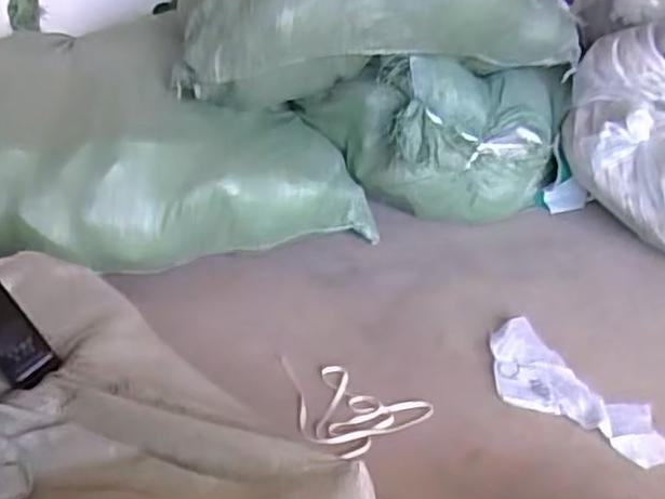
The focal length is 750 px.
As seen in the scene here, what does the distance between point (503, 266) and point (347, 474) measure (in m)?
0.759

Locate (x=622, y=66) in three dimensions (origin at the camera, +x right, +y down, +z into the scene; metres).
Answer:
(0.564, -0.357, 1.456)

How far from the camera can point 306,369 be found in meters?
1.123

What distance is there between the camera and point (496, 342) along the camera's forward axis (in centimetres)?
114.0

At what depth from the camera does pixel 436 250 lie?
1432 mm

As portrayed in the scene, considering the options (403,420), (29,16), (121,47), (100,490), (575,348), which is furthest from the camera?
(29,16)

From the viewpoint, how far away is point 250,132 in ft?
4.839

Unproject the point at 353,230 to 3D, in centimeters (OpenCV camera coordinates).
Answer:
(3.9, -3.8, 144.9)

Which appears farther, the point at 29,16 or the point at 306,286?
the point at 29,16

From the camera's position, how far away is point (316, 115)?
5.079 feet

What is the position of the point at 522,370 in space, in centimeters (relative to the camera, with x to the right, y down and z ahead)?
(26.8, 17.0, 107.9)

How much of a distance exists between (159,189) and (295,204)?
249 mm

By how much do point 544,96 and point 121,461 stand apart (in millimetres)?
1138

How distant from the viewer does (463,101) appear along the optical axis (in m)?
1.399

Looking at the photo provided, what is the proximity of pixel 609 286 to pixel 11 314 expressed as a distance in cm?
90.3

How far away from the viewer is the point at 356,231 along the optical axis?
1.451 metres

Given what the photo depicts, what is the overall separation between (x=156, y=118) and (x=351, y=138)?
14.92 inches

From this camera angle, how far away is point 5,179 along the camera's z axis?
47.96 inches

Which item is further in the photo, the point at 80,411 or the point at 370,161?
the point at 370,161

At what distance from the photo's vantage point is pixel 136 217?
1.285 m

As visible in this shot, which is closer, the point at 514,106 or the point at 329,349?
the point at 329,349

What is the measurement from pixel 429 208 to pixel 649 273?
1.371ft

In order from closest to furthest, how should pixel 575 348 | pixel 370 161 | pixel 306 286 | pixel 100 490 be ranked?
pixel 100 490
pixel 575 348
pixel 306 286
pixel 370 161
